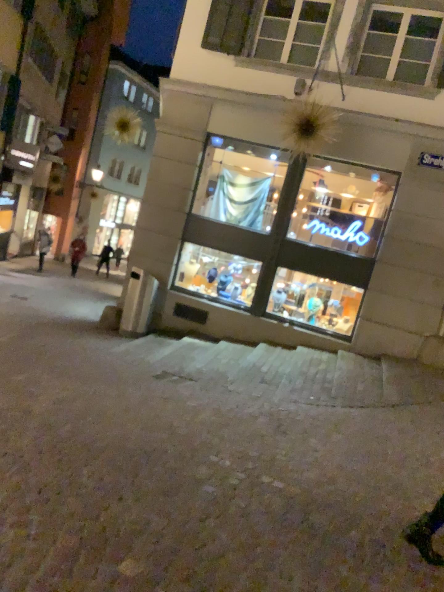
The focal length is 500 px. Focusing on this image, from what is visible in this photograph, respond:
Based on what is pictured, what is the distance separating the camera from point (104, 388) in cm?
477

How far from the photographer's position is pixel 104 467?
10.0 feet

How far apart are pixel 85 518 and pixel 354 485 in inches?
72.9

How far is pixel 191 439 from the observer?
3.81 m

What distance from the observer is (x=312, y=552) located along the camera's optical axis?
2.47 metres

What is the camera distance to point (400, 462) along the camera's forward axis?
13.1ft

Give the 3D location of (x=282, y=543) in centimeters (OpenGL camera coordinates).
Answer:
(31, -128, -250)

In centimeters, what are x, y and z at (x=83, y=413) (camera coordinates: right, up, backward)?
(-110, -99, -396)

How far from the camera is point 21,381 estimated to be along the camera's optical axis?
445 centimetres

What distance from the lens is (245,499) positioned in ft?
9.58

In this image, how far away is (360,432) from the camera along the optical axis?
4621mm

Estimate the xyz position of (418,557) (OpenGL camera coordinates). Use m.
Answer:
(1.01, -1.38, -2.55)

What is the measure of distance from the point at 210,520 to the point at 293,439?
1.71 m

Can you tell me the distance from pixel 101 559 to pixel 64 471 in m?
0.87

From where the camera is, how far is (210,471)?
3.25 meters
